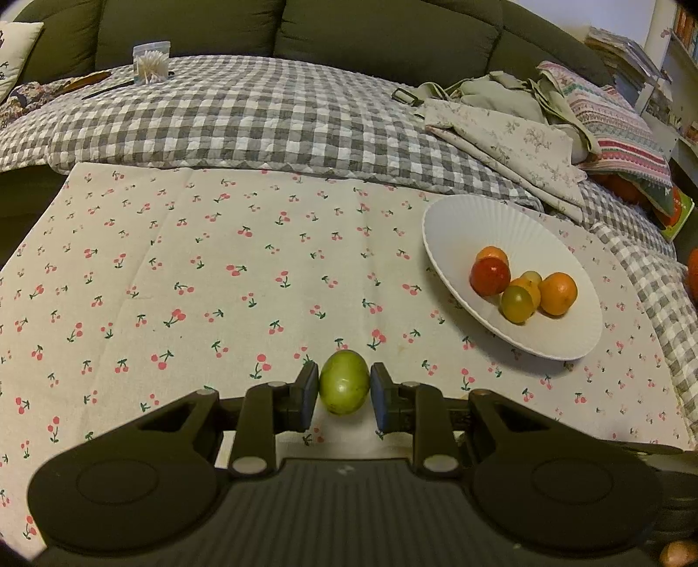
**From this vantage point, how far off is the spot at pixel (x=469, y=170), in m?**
The depth is 0.401 meters.

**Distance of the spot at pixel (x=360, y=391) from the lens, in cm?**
I'd estimate 14.9 centimeters.

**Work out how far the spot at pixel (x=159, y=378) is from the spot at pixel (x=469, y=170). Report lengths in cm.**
They're about 42.9 centimeters apart.

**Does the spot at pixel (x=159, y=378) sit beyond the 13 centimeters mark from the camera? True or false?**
true

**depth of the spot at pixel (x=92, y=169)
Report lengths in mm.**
Somewhere near 301 millimeters.

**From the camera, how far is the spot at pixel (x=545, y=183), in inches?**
It's 16.6 inches away.

